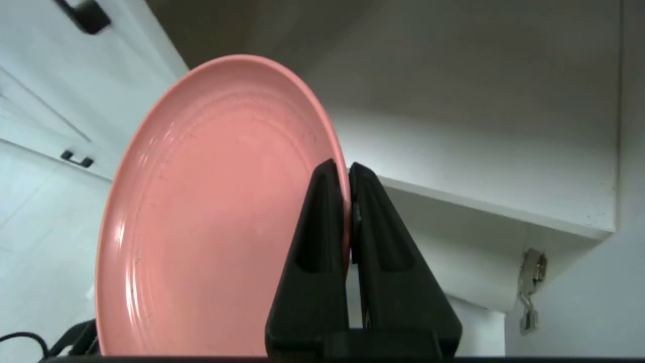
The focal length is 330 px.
So which is further, pixel (471, 91) or pixel (186, 279)?
pixel (471, 91)

Pixel (471, 91) to pixel (186, 279), how far, in metres? Number only.
0.321

Estimate the distance from the camera to pixel (628, 119). Give it in metres. Number only.
0.271

